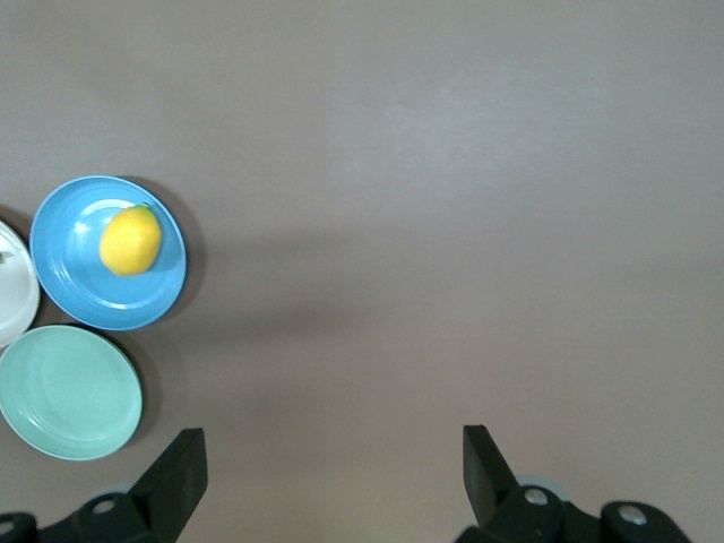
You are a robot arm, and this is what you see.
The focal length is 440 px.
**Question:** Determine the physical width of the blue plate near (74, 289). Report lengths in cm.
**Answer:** Around 20.0 centimetres

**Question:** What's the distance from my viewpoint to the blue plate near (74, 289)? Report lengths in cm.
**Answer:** Around 57.8 centimetres

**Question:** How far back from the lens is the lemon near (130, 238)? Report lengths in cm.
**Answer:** Around 51.6 centimetres

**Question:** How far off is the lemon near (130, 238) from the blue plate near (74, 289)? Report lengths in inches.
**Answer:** Around 5.6 inches

